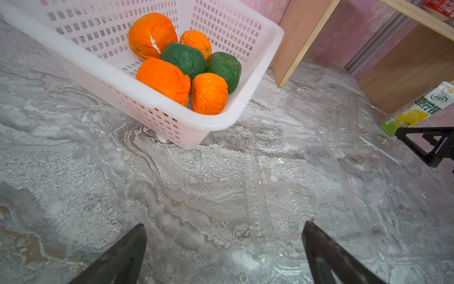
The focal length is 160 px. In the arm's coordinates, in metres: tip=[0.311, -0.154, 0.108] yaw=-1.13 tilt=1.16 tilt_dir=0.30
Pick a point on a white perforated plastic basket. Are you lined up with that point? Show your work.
White perforated plastic basket: at (221, 123)
Spot straight below the gripper: (196, 249)
Gap right in the picture ≈ -0.004 m
Gap up in the picture ≈ 0.078 m
Picture right, in the arm's axes = (cos(yaw), sin(yaw)) = (cos(-1.13), sin(-1.13)) = (0.427, -0.904)
Picture up, in the arm's axes = (-sin(yaw), cos(yaw)) = (0.904, 0.427)
Move = gap right * picture right + gap up * picture up = -0.004 * (0.427, -0.904) + 0.078 * (0.904, 0.427) = (0.069, 0.037) m
Goal = tip + move = (0.311, -0.154) + (0.069, 0.037) = (0.380, -0.117) m
Distance to move = sqrt(0.069^2 + 0.037^2) = 0.078 m
Lined up (within 0.02 m)? 0.078 >= 0.02, so no
